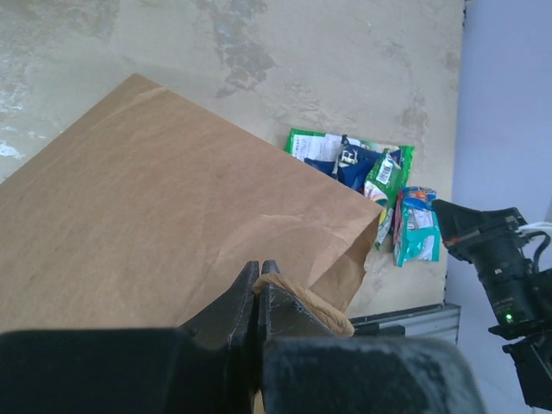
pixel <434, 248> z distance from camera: 71.7 centimetres
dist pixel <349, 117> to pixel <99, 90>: 40.4 centimetres
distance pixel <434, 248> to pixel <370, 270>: 16.8 centimetres
